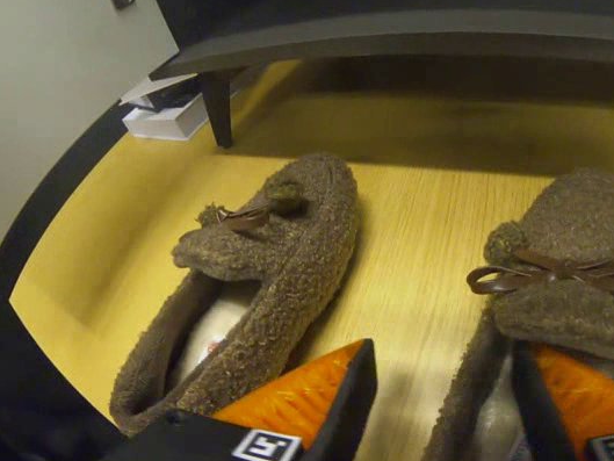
I need the actual distance from the small white box at [167, 114] to the shoe cabinet at [479, 15], not the on-screen one. (in mm) Roughly is fine. Digits only.

355

Give me the range from the camera to the shoe cabinet at [479, 15]. (in mm) Roughly is fine. Digits only.

151

What distance separates the surface at [533, 417] from the surface at [341, 6] (mm)? Roughly is fine. Digits only.

289

the depth at the small white box at [167, 114] (mm)? Roughly is fine. Digits only.

396

Determine the distance from the surface at [506, 345] to the surface at [134, 216]. (in mm) Roughly is fine. Digits only.

348

